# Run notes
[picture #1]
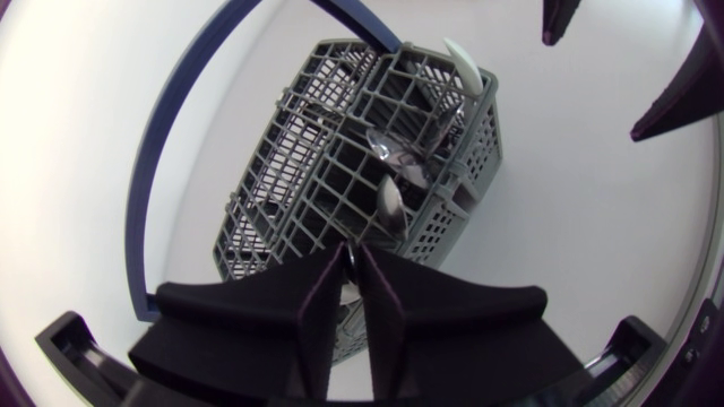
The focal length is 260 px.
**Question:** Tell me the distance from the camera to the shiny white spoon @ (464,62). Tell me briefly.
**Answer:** Estimated at 9.1 centimeters.

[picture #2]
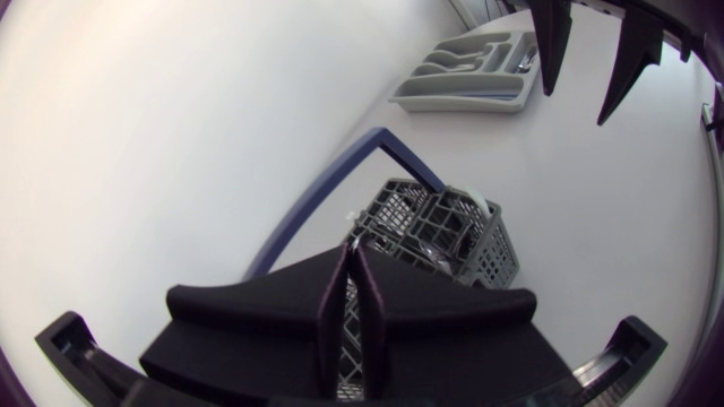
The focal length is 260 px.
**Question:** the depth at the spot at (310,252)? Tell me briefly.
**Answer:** Somewhere near 53.0 centimeters.

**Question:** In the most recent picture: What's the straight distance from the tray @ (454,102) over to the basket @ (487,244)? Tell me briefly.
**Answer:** Around 35.9 centimeters.

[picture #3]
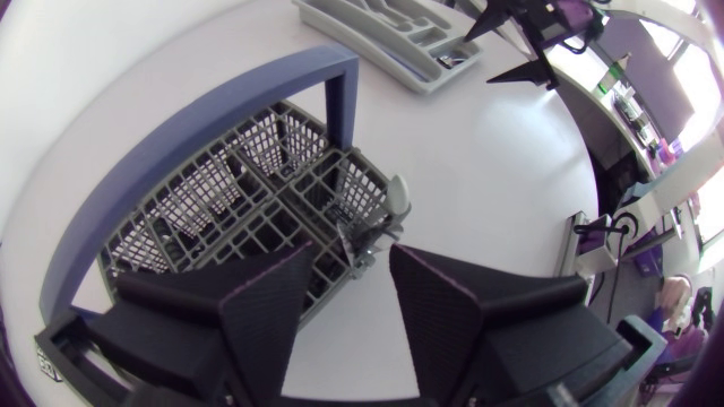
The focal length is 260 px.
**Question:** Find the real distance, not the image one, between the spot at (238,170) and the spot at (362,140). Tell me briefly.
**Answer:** I get 20.1 centimeters.

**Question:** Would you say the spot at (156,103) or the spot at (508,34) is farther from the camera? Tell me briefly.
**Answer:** The spot at (508,34) is deeper.

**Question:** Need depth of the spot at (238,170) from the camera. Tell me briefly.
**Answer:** The camera is 18.4 centimeters from the spot at (238,170).

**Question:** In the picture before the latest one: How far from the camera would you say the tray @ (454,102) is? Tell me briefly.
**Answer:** 45.0 centimeters.

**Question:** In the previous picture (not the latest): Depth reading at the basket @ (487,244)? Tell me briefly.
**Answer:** Looks like 17.2 centimeters.

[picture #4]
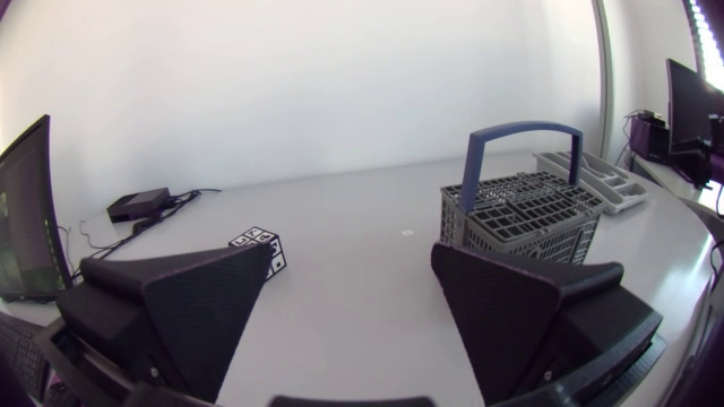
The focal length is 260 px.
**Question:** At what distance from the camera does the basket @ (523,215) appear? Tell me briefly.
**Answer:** Roughly 24.5 centimeters from the viewpoint.

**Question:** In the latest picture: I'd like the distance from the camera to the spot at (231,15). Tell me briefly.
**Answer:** That's 59.1 centimeters.

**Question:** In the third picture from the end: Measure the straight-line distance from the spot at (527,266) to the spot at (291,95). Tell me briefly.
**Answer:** 69.6 centimeters

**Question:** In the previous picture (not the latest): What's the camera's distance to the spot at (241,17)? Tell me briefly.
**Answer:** It's 47.8 centimeters away.

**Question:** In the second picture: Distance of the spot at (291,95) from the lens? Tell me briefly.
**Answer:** Estimated at 70.0 centimeters.

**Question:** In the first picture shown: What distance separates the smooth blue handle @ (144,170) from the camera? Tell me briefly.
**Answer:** Somewhere near 7.9 centimeters.

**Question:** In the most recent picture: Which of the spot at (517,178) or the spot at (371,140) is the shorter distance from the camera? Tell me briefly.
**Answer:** That's the spot at (517,178).

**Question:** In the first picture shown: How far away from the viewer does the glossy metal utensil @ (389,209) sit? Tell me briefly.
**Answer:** It's roughly 11.3 centimeters from the lens.

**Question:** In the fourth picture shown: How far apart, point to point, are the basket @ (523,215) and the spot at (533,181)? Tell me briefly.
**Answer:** The distance is about 12.1 centimeters.

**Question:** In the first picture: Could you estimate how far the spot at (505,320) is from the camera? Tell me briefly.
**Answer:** It's roughly 3.6 centimeters from the lens.

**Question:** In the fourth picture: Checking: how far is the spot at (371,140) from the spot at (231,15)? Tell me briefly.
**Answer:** It comes to 60.2 centimeters.

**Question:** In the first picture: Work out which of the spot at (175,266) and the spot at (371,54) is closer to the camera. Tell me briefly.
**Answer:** The spot at (371,54).

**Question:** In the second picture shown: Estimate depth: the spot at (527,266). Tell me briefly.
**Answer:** That's 22.4 centimeters.

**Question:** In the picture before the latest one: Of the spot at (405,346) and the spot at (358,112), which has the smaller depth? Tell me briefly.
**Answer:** It's the spot at (405,346).

